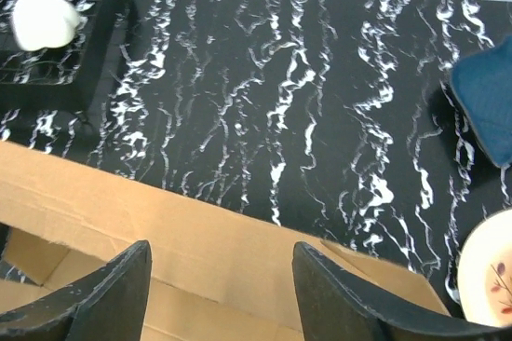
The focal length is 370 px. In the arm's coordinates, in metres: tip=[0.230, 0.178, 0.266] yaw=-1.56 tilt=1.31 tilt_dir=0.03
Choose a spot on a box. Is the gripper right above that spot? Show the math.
Box: pixel (222, 325)
Where the gripper would land: (234, 292)
Offset right in the picture ≈ -0.024 m
Offset up in the picture ≈ 0.001 m
Picture right, in the arm's axes = (cos(yaw), sin(yaw)) = (cos(-1.56), sin(-1.56)) = (0.011, -1.000)
Picture up, in the arm's axes = (-sin(yaw), cos(yaw)) = (1.000, 0.011)
Move = offset right × picture right + offset up × picture up = -0.024 × (0.011, -1.000) + 0.001 × (1.000, 0.011) = (0.001, 0.024) m
Target = tip + move = (0.230, 0.178) + (0.001, 0.024) = (0.231, 0.202) m
Distance to move = √(0.001² + 0.024²) = 0.024 m
Lined up (within 0.02 m)? 0.024 ≥ 0.02, so no
